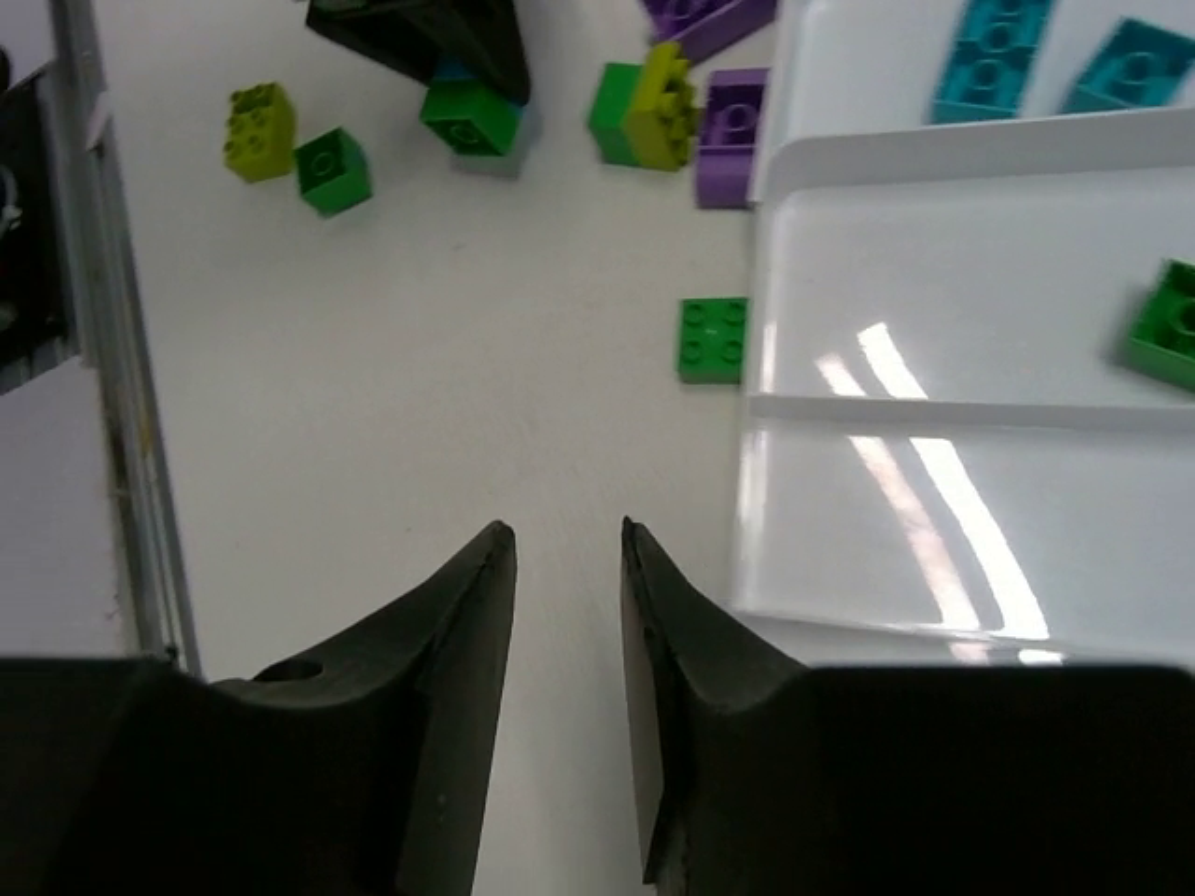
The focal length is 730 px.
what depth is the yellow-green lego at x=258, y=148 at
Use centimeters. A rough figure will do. 40 cm.
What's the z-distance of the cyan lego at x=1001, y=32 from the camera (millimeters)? 284 mm.
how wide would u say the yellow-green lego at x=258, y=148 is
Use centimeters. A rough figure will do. 4 cm.
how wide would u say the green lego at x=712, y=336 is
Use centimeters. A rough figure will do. 3 cm.
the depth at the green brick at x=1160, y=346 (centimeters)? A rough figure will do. 25 cm.
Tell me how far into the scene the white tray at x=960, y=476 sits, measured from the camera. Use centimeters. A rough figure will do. 27 cm.
